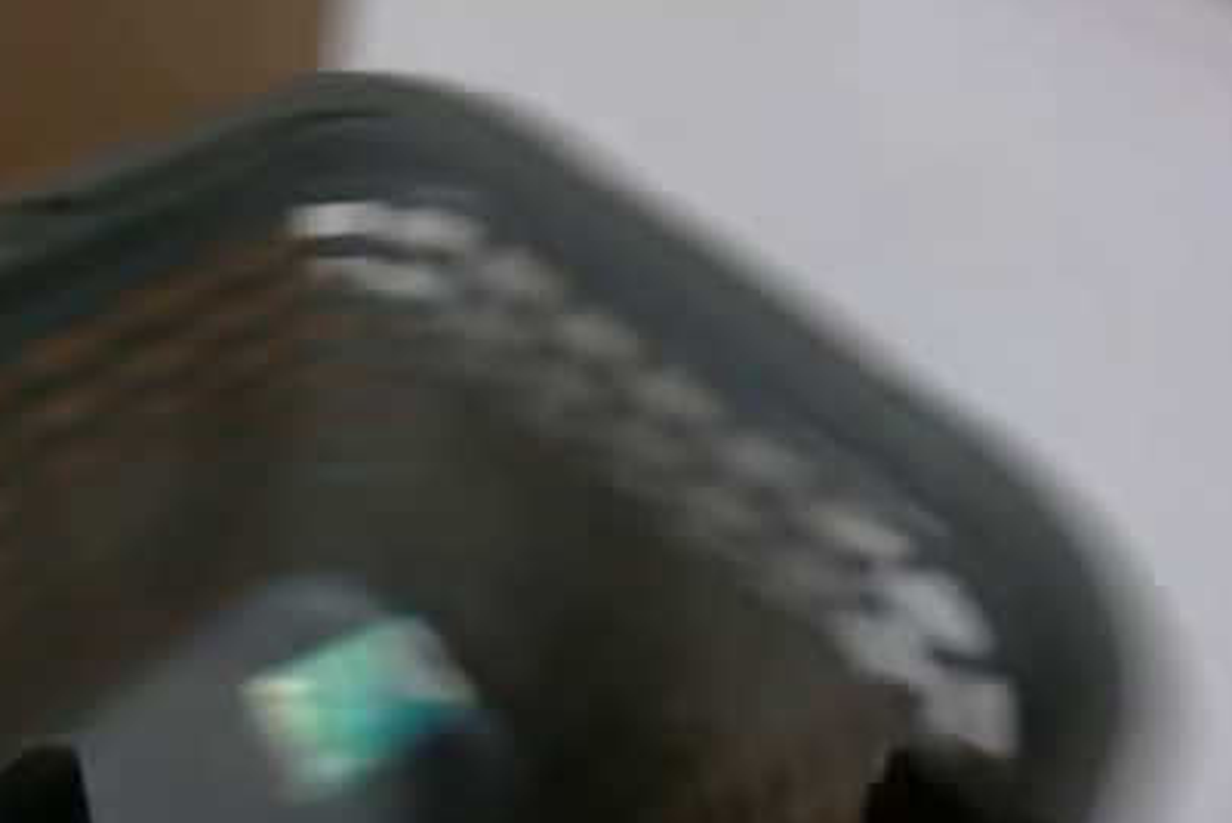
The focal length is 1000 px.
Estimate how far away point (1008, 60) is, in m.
0.40
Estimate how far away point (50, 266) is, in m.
0.25
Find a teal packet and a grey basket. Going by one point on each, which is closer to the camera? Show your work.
Teal packet: pixel (358, 701), depth ≈ 45.3 cm
Grey basket: pixel (716, 482), depth ≈ 34.4 cm
Depths: 34.4 < 45.3
Answer: grey basket
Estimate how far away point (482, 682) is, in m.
0.47
